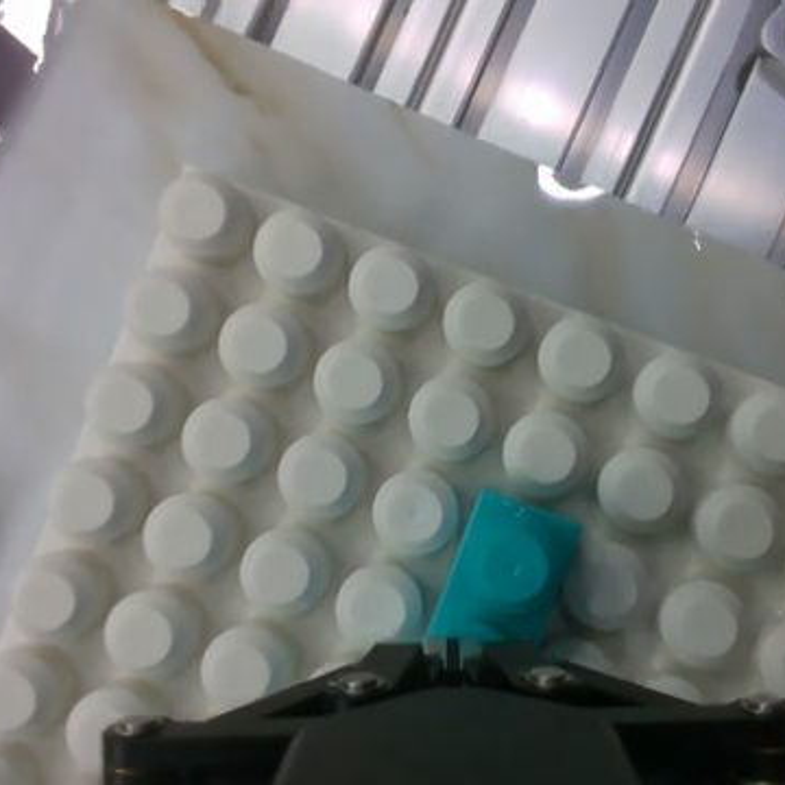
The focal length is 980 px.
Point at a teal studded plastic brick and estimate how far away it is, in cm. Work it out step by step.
Pixel: (515, 554)
Edge pixels: (456, 562), (554, 598)
Apparent span = √((554 - 456)² + (598 - 562)²) = 104 px
Real span ≈ 3.0 cm
Depth = focal length · real span / apparent span = 980 · 3.0 / 104 = 28.3 cm
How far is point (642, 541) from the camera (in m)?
0.311
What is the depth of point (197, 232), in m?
0.307
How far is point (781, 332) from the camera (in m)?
0.344
